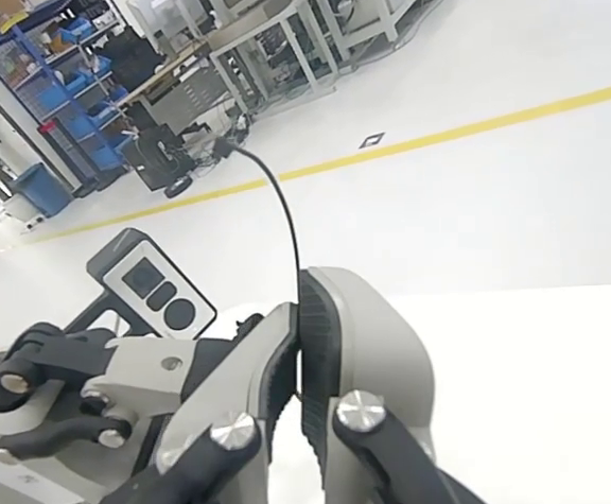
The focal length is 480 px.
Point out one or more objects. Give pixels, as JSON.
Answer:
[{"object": "black zip tie", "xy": [284, 207]}]

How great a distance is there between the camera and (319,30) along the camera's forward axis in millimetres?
3797

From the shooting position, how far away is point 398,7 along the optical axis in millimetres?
3735

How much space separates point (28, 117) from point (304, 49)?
2791mm

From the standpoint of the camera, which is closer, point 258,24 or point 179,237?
point 179,237

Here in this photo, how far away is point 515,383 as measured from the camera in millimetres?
351

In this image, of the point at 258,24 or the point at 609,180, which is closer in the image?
the point at 609,180

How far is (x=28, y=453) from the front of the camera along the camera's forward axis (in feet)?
0.471

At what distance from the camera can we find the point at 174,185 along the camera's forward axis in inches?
149.64

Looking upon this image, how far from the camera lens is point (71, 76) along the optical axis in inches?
177.31

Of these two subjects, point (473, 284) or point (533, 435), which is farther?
point (473, 284)

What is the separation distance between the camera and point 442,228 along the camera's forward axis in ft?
5.719

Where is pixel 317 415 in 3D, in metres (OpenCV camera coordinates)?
(0.003, 0.039, 0.107)

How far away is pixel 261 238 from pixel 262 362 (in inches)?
91.35

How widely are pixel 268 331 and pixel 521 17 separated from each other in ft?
11.053

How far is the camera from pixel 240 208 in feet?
9.450

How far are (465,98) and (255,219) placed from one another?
124.7cm

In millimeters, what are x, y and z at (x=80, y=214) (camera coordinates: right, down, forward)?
(-2195, -327, 4582)
